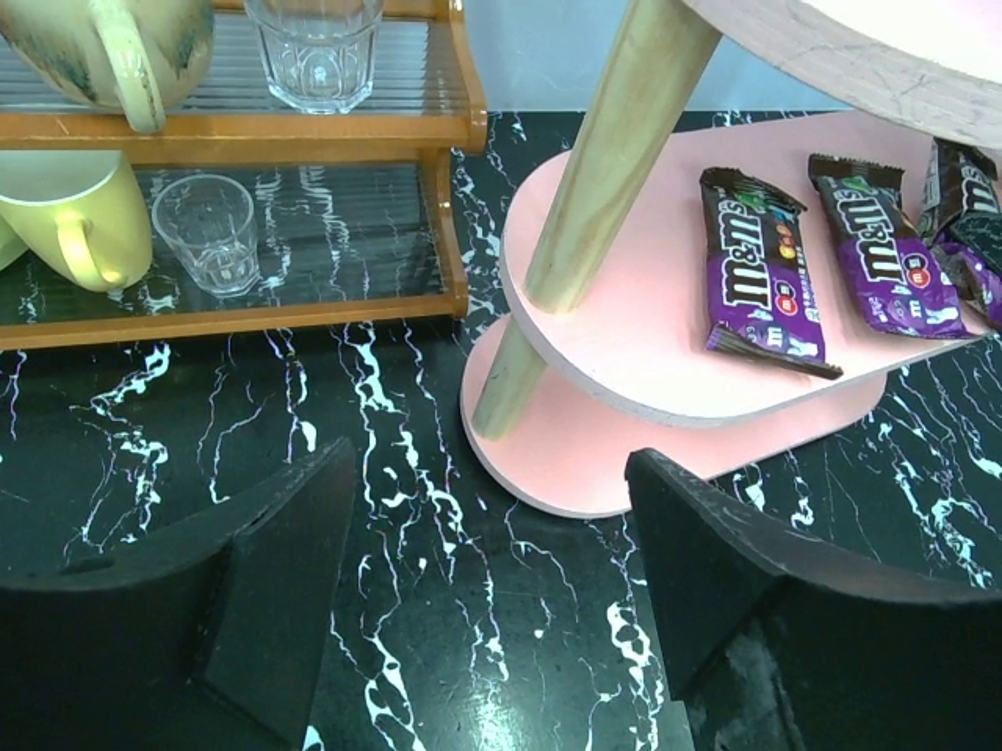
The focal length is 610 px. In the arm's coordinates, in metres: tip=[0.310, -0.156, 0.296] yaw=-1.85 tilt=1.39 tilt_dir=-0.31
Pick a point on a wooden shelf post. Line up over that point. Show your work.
Wooden shelf post: pixel (663, 47)
Spot straight below the gripper: (412, 627)
Gap right in the image ≈ 0.038 m
Gap up in the image ≈ 0.113 m
Image right, in the arm's axes = (cos(yaw), sin(yaw)) = (cos(-1.85), sin(-1.85)) = (-0.276, -0.961)
Image up, in the arm's axes = (-sin(yaw), cos(yaw)) = (0.961, -0.276)
Move = gap right × image right + gap up × image up = 0.038 × (-0.276, -0.961) + 0.113 × (0.961, -0.276) = (0.098, -0.068) m
Goal = tip + move = (0.310, -0.156) + (0.098, -0.068) = (0.408, -0.224) m
Length of the move = √(0.098² + (-0.068)²) = 0.119 m
Lined up before moving (within 0.02 m)? 0.119 ≥ 0.02, so no
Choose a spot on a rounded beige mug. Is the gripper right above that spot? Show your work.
Rounded beige mug: pixel (74, 204)
Spot straight below the gripper: (412, 627)
Gap right in the image ≈ -0.227 m
Gap up in the image ≈ 0.210 m
Image right, in the arm's axes = (cos(yaw), sin(yaw)) = (cos(-1.85), sin(-1.85)) = (-0.276, -0.961)
Image up, in the arm's axes = (-sin(yaw), cos(yaw)) = (0.961, -0.276)
Move = gap right × image right + gap up × image up = -0.227 × (-0.276, -0.961) + 0.210 × (0.961, -0.276) = (0.264, 0.160) m
Goal = tip + move = (0.310, -0.156) + (0.264, 0.160) = (0.574, 0.004) m
Length of the move = √(0.264² + 0.160²) = 0.309 m
Lined up (within 0.02 m)? 0.309 ≥ 0.02, so no
